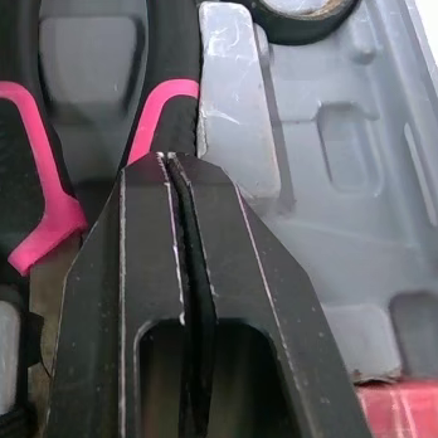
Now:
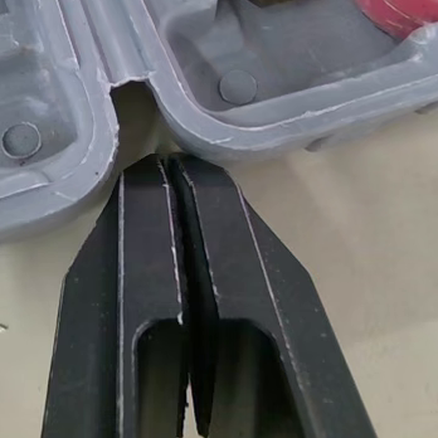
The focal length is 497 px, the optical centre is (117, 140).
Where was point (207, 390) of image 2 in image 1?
on the gripper
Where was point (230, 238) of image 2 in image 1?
on the gripper
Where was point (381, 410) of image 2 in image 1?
out of view
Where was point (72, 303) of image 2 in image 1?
on the gripper
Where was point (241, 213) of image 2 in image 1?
on the gripper
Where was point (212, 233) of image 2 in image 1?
on the gripper
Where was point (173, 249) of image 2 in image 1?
on the gripper
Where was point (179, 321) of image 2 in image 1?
on the gripper
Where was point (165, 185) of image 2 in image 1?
on the gripper
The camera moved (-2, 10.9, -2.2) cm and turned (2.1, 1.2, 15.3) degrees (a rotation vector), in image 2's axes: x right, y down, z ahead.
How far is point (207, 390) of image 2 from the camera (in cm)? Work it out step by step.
Match in image 1: it moves with the camera, so can't triangulate
Estimated depth ≈ 6.2 cm
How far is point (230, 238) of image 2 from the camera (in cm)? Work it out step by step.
Match in image 1: it moves with the camera, so can't triangulate
Estimated depth ≈ 6.7 cm
